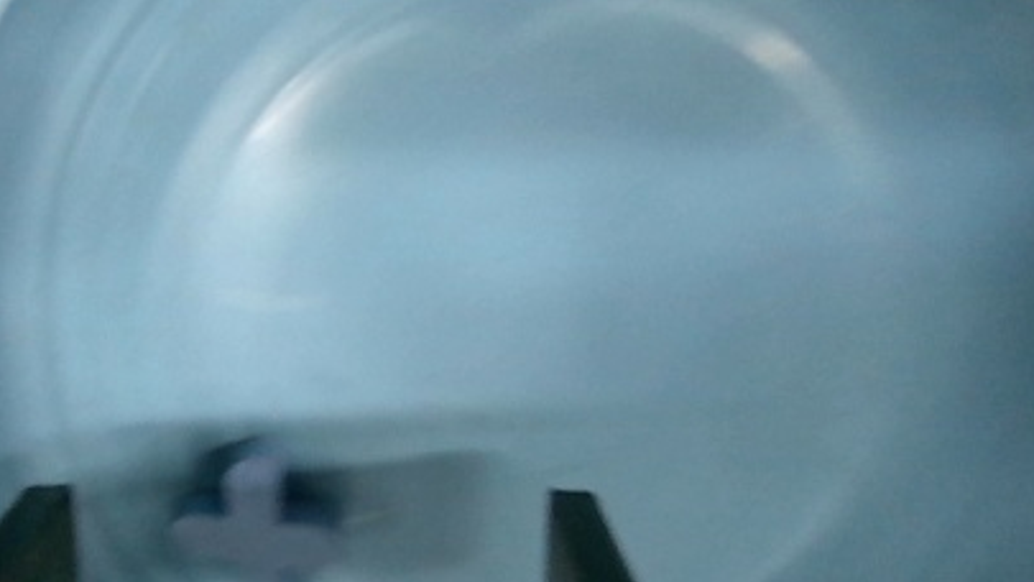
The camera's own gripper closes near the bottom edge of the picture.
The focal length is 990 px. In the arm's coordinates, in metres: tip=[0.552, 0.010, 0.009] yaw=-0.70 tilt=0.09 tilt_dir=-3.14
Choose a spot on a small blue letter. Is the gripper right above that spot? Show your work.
Small blue letter: at (261, 504)
Where the gripper would land: (312, 546)
Gap right in the image ≈ -0.008 m
Gap up in the image ≈ 0.009 m
Image right, in the arm's axes = (cos(yaw), sin(yaw)) = (cos(-0.70), sin(-0.70)) = (0.765, -0.644)
Image up, in the arm's axes = (-sin(yaw), cos(yaw)) = (0.644, 0.765)
Move = gap right · image right + gap up · image up = -0.008 · (0.765, -0.644) + 0.009 · (0.644, 0.765) = (0.000, 0.012) m
New position = tip + move = (0.552, 0.010) + (0.000, 0.012) = (0.552, 0.022) m
Length of the move = √(0.000² + 0.012²) = 0.012 m
Lined up (within 0.02 m)? 0.012 < 0.02, so yes
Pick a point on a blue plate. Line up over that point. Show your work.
Blue plate: at (570, 24)
Where the gripper would land: (312, 546)
Gap right in the image ≈ 0.043 m
Gap up in the image ≈ 0.087 m
Image right, in the arm's axes = (cos(yaw), sin(yaw)) = (cos(-0.70), sin(-0.70)) = (0.765, -0.644)
Image up, in the arm's axes = (-sin(yaw), cos(yaw)) = (0.644, 0.765)
Move = gap right · image right + gap up · image up = 0.043 · (0.765, -0.644) + 0.087 · (0.644, 0.765) = (0.089, 0.039) m
New position = tip + move = (0.552, 0.010) + (0.089, 0.039) = (0.641, 0.049) m
Length of the move = √(0.089² + 0.039²) = 0.097 m
Already lined up (within 0.02 m)? 0.097 ≥ 0.02, so no
